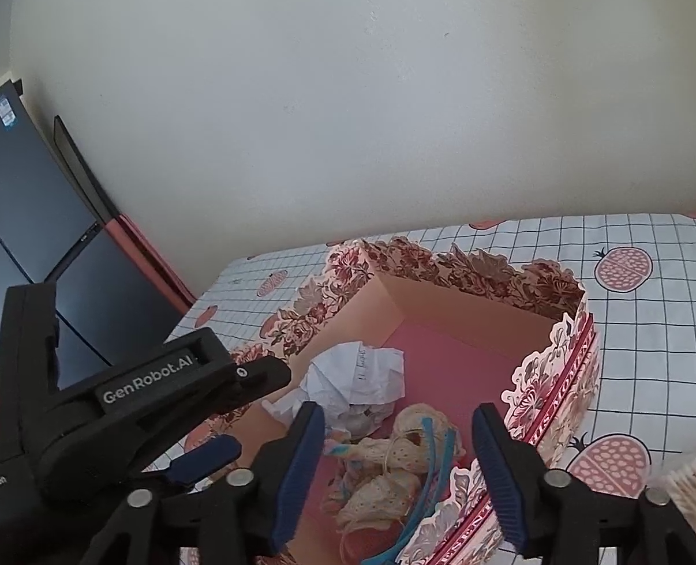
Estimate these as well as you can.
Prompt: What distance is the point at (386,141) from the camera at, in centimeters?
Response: 52.1 centimeters

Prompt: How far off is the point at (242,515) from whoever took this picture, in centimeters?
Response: 6.5 centimeters

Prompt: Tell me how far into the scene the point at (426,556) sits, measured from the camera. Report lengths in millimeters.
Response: 119 millimeters

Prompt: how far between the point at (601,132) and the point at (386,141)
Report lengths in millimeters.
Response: 314 millimeters

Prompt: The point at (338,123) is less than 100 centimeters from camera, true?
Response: yep

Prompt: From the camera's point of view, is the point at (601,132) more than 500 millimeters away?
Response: nope

